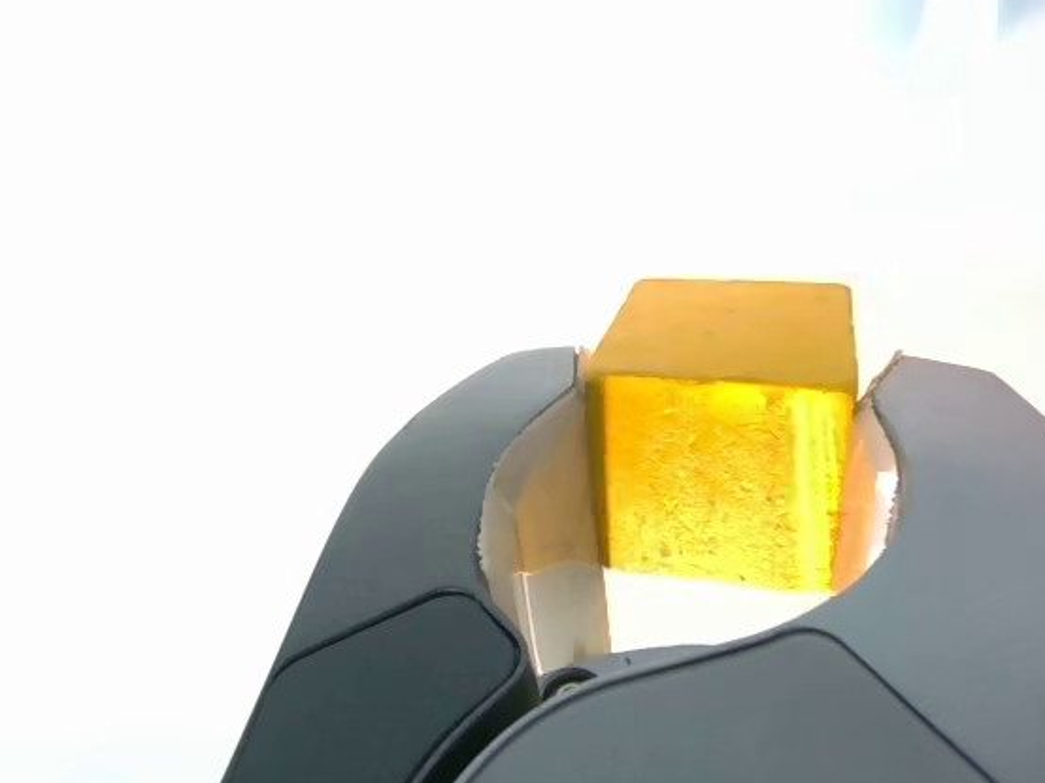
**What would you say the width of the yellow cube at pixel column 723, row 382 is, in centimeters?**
3.6 centimeters

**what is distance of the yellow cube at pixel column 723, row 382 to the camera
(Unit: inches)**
4.0 inches

